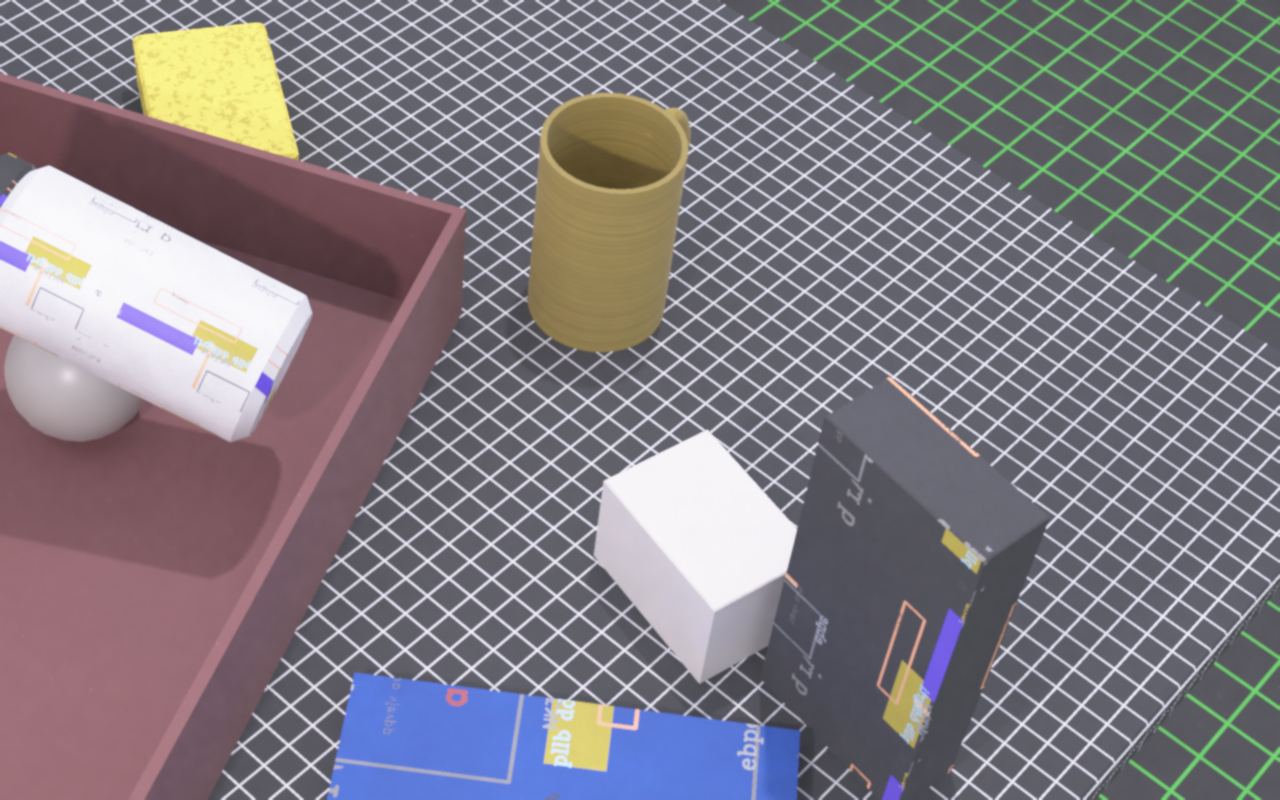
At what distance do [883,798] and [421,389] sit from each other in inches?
12.21

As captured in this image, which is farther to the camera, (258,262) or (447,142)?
(447,142)

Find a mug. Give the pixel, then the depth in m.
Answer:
(604,231), 1.034 m

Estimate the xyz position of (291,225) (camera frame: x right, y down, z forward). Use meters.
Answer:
(-0.177, -0.089, 1.090)

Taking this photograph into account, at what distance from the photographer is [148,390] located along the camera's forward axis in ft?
3.09

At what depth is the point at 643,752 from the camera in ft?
3.06

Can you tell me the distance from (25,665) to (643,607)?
10.88 inches

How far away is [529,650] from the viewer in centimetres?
97.6

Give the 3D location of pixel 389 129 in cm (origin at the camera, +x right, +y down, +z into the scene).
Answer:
(-13.9, -15.1, 119.4)

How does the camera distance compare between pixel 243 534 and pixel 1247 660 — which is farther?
pixel 1247 660

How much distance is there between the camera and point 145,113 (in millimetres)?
1152

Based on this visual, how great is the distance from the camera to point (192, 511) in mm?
1005

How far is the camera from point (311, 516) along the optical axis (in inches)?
36.97

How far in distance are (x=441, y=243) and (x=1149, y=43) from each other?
5.698 ft

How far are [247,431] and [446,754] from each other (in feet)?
0.55

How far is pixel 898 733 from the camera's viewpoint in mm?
902

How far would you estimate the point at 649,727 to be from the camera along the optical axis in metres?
0.94

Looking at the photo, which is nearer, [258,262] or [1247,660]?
[258,262]
